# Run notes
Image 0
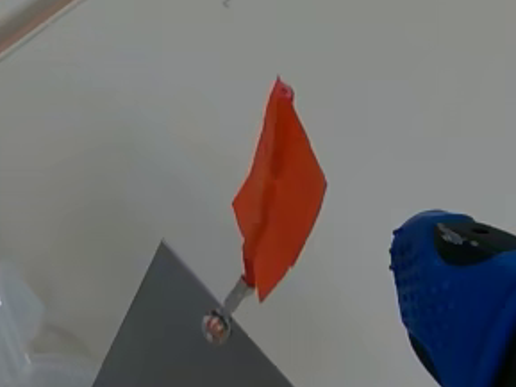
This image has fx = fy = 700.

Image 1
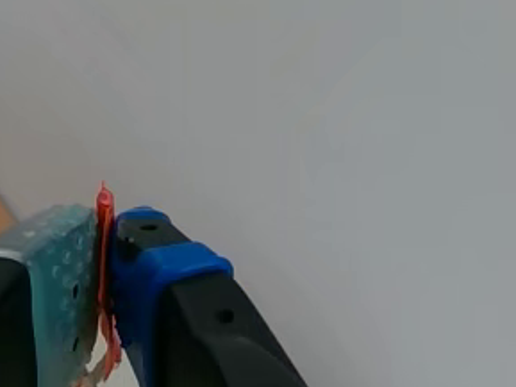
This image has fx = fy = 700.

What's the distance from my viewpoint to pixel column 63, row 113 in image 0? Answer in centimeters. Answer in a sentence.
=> The depth is 31.5 centimetres.
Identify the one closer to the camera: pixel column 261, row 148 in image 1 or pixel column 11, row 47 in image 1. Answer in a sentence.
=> The nearer one is pixel column 261, row 148 in image 1.
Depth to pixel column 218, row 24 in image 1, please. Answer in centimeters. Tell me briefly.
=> Estimated at 70.8 centimetres.
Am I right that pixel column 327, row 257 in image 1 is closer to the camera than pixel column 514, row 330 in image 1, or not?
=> no
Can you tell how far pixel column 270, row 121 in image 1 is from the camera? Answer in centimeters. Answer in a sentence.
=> Its depth is about 68.4 centimetres.
